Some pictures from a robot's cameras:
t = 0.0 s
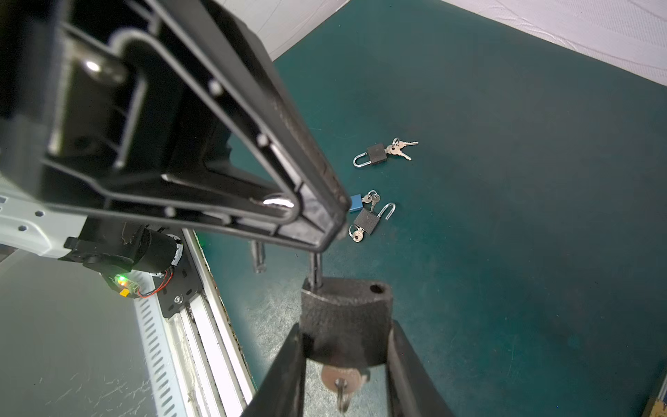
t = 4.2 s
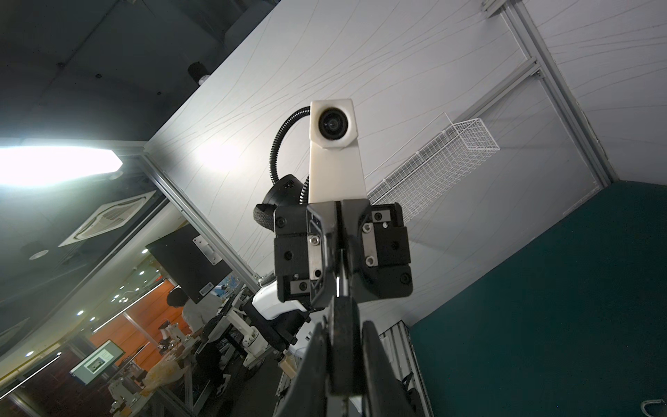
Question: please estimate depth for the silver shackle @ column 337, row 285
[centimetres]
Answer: 9.6 centimeters

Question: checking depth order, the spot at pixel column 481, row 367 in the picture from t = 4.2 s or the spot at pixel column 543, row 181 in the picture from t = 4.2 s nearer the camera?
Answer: the spot at pixel column 481, row 367 in the picture from t = 4.2 s

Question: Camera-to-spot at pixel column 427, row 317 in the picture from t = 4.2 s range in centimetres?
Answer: 73.3 centimeters

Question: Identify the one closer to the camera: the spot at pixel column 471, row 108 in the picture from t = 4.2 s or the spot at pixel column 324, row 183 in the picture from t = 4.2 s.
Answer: the spot at pixel column 324, row 183 in the picture from t = 4.2 s

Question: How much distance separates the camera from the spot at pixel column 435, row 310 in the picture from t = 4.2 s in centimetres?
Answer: 72.8 centimeters

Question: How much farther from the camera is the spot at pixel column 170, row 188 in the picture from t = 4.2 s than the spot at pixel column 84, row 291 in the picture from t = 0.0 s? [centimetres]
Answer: 26.8 centimeters

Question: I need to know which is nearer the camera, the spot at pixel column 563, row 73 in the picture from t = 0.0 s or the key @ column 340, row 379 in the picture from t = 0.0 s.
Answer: the key @ column 340, row 379 in the picture from t = 0.0 s

